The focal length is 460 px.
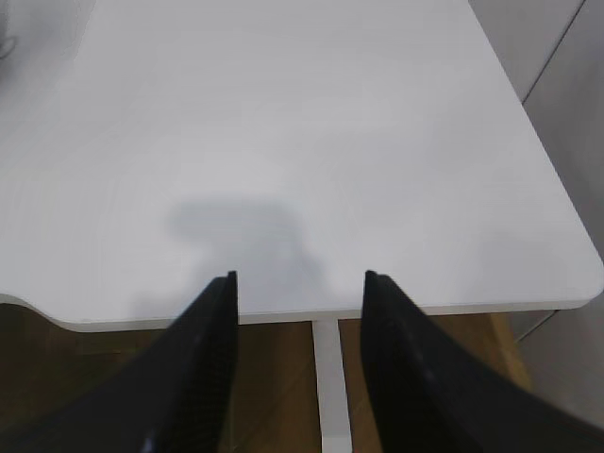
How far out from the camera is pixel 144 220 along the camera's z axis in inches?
14.21

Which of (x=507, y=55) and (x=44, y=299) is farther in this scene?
(x=507, y=55)

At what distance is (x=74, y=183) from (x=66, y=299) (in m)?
0.101

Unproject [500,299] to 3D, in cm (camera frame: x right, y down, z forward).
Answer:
(14.6, 6.8, 34.6)

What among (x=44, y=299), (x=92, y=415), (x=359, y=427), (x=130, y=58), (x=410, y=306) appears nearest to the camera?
(x=92, y=415)

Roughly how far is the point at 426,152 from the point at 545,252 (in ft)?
0.424

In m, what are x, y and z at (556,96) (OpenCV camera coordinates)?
(0.293, -0.130, 0.543)

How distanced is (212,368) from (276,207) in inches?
11.35

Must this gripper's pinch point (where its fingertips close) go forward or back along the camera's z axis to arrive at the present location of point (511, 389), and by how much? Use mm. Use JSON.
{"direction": "back", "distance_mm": 50}

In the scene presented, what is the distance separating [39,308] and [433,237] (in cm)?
29.2

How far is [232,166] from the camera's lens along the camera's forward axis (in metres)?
0.398

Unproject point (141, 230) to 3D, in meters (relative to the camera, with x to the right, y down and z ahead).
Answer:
(-0.125, 0.017, 0.355)

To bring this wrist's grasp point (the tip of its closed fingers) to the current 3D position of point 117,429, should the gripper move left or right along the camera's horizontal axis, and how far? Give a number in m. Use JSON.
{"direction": "left", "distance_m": 0.023}

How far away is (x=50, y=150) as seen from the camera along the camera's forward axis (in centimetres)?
39.2

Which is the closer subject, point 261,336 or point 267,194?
point 267,194

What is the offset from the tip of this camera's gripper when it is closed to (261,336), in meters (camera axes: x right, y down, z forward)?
(-0.100, 0.278, 0.981)

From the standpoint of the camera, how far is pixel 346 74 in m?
0.478

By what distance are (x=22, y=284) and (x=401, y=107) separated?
1.163 feet

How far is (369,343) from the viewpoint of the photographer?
0.365 ft

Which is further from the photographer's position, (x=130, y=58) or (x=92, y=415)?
(x=130, y=58)

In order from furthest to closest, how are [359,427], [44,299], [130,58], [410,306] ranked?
[359,427]
[130,58]
[44,299]
[410,306]

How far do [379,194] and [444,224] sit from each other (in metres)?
0.057

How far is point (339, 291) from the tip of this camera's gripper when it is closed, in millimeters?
223

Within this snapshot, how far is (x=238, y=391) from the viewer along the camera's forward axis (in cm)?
103.0

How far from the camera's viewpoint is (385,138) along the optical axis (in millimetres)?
431

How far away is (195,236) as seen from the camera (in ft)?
1.169

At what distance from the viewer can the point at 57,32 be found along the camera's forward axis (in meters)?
0.479
